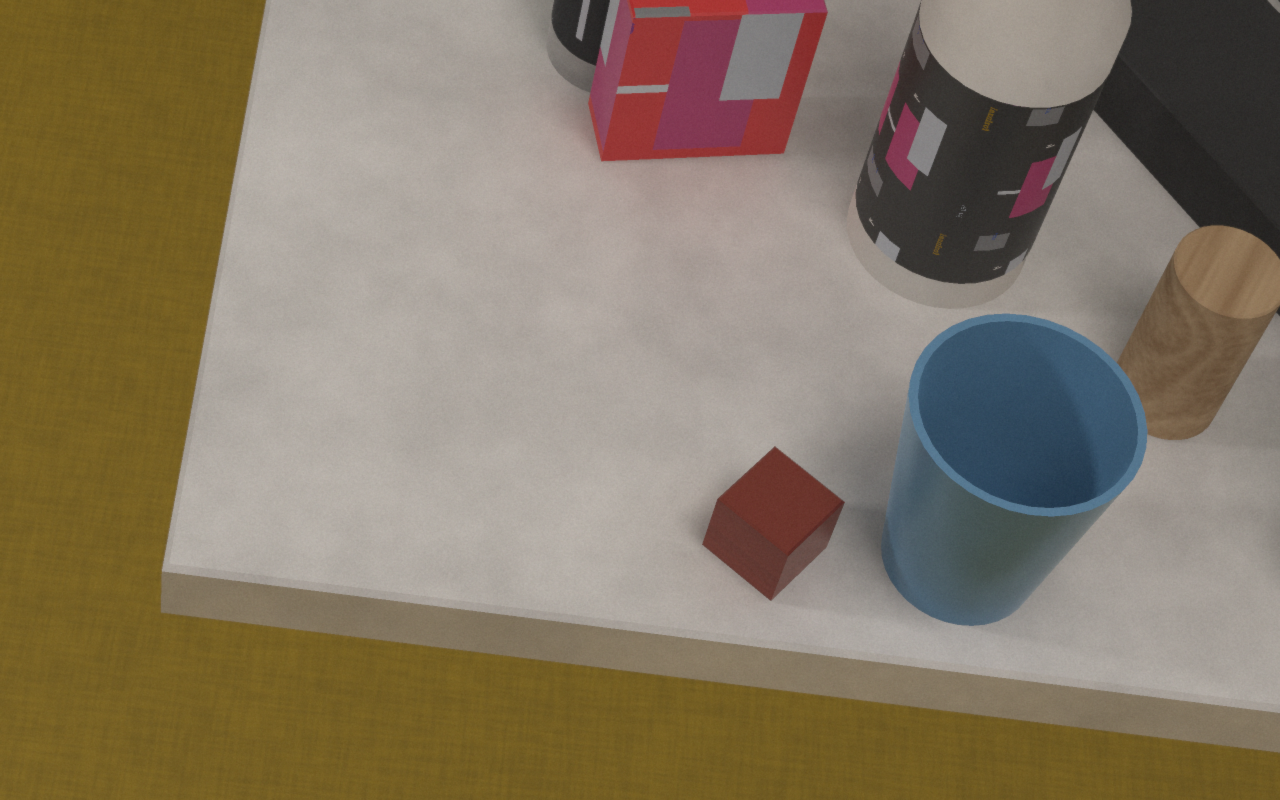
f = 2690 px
So how far away from us is the cube at <772, 523> in this picture? Measure in mm. Roughly is fine.

~868 millimetres.

From the camera's point of view, which is nearer: the spot at <911, 0> or the cylinder at <1201, 328>?

The cylinder at <1201, 328>.

What's the spatial distance between the box at <701, 76> and the cube at <772, 523>? Measure in mm. Roughly is fine.

~177 millimetres.

Camera-to-spot at <1069, 485> range? Measure in mm. Roughly is fine.

~884 millimetres.

